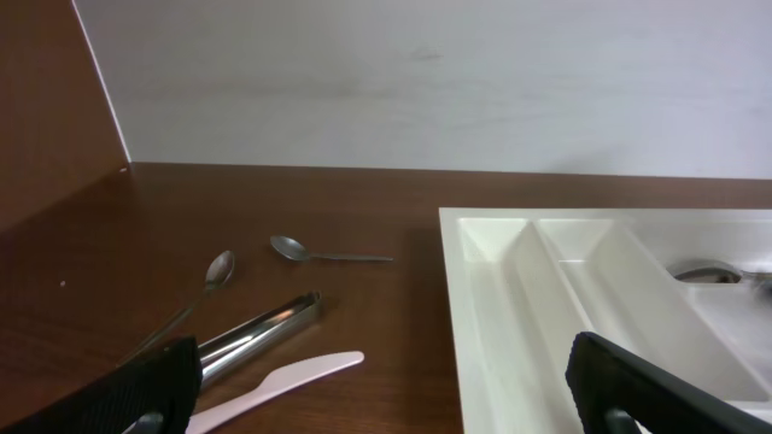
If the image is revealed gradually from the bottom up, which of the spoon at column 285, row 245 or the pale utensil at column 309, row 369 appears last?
the spoon

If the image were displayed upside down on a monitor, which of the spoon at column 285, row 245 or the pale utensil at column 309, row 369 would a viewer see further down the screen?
the spoon

